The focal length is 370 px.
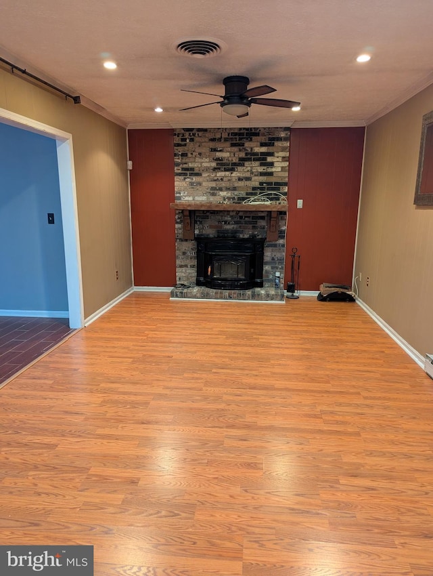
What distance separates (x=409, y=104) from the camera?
146 inches

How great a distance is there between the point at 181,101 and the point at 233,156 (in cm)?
145

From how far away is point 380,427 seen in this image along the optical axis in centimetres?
235

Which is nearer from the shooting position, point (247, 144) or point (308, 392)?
point (308, 392)

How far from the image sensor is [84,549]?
1.50m

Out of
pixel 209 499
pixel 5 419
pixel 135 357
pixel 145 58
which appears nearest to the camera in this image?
pixel 209 499

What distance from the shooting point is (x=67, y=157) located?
3.77 m

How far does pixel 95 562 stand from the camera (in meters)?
1.45

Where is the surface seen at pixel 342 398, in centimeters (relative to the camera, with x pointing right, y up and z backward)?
(93, -81, -271)

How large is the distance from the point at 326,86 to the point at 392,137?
1.14 m

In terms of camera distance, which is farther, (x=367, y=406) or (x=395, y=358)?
(x=395, y=358)

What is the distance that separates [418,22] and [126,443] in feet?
10.2

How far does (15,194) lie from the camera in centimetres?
426

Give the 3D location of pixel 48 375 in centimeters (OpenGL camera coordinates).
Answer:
(-139, -72, -303)

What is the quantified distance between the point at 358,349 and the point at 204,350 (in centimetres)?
153

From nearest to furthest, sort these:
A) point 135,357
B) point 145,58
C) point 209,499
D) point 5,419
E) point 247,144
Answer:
point 209,499 → point 5,419 → point 145,58 → point 135,357 → point 247,144

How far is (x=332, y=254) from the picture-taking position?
221 inches

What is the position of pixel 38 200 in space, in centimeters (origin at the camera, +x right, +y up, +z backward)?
(-206, 101, -425)

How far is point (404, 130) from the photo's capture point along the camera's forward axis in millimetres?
3832

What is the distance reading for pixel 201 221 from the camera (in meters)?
5.66

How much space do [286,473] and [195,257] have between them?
164 inches

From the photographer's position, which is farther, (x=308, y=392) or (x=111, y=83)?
(x=111, y=83)

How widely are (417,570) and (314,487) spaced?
0.51 metres
